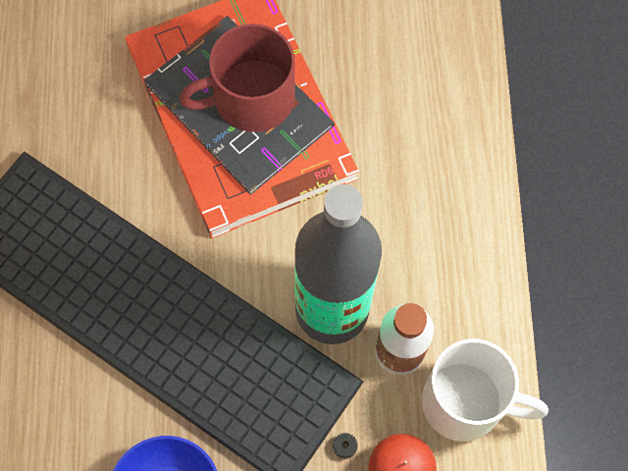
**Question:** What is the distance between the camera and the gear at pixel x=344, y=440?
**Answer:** around 44.1 inches

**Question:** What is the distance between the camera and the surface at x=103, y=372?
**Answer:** around 45.3 inches

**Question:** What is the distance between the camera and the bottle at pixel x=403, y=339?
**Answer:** around 41.7 inches

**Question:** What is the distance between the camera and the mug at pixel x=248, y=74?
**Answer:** around 48.2 inches

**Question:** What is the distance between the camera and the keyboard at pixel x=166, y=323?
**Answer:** around 45.5 inches

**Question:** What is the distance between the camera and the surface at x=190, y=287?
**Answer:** around 46.0 inches

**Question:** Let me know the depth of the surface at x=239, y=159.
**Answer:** around 47.1 inches

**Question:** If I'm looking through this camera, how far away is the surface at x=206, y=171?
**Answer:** around 47.3 inches

